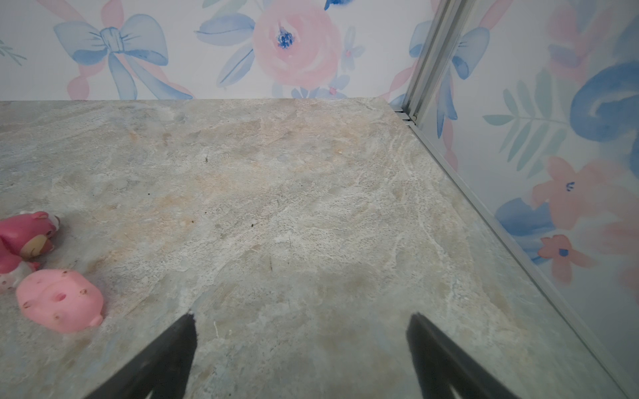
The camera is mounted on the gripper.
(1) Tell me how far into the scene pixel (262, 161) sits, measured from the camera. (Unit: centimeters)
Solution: The estimated depth of pixel (262, 161) from the camera is 28.9 cm.
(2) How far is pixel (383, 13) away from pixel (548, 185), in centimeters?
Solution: The actual distance between pixel (383, 13) and pixel (548, 185) is close to 31.0 cm.
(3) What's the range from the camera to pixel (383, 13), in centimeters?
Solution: The distance from the camera to pixel (383, 13) is 34.6 cm.
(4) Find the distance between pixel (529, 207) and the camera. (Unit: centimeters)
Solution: The depth of pixel (529, 207) is 26.3 cm.
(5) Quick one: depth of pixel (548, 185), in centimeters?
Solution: The estimated depth of pixel (548, 185) from the camera is 24.4 cm.
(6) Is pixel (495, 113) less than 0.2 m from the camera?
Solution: No
